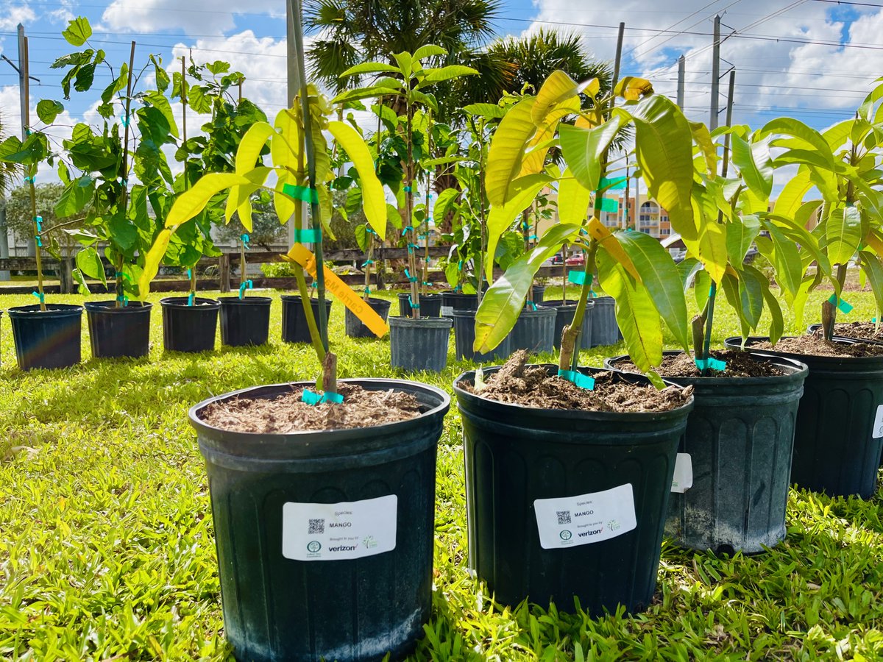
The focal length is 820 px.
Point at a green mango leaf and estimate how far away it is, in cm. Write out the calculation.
Location: (666, 158)
Endpoints: (650, 94), (687, 239)
Size in the image = √((687 - 650)² + (239 - 94)²) = 150 px
Actual size ≈ 16.4 cm
Depth = focal length × actual size / size in the image = 820 × 16.4 / 150 = 89.7 cm
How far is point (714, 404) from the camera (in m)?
1.18
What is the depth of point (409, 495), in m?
0.94
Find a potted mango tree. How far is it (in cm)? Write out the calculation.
Location: (569, 415)
Endpoints: (560, 600), (595, 84)
Size in the image = √((595 - 560)² + (600 - 84)²) = 517 px
Actual size ≈ 63.9 cm
Depth = focal length × actual size / size in the image = 820 × 63.9 / 517 = 101.4 cm
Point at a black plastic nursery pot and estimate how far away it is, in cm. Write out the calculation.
Location: (566, 499)
Endpoints: (454, 388), (655, 574)
Size in the image = √((655 - 454)² + (574 - 388)²) = 274 px
Actual size ≈ 33.9 cm
Depth = focal length × actual size / size in the image = 820 × 33.9 / 274 = 101.5 cm
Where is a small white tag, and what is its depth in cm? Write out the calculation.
Location: (339, 529)
Endpoints: (282, 535), (396, 522)
Size in the image = √((396 - 282)² + (535 - 522)²) = 115 px
Actual size ≈ 12.5 cm
Depth = focal length × actual size / size in the image = 820 × 12.5 / 115 = 89.1 cm
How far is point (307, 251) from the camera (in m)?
1.01
